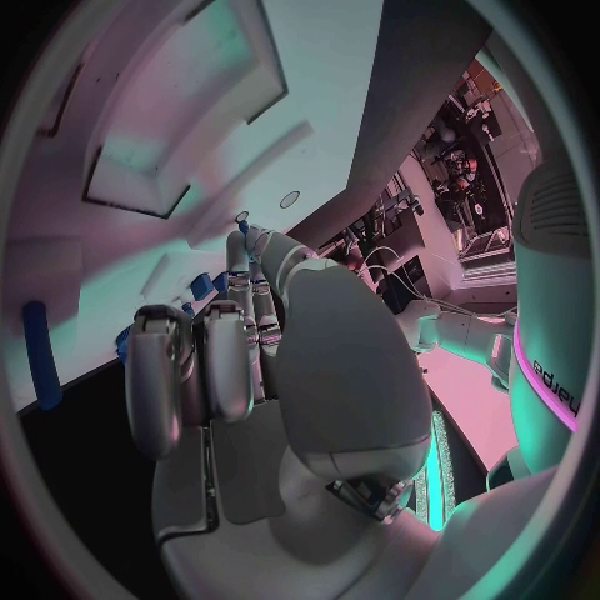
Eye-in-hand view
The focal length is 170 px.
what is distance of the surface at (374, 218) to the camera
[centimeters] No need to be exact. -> 66
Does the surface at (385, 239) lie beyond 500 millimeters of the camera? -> Yes.
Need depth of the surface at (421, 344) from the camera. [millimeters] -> 395
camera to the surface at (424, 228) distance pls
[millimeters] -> 2265
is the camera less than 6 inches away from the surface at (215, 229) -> Yes.
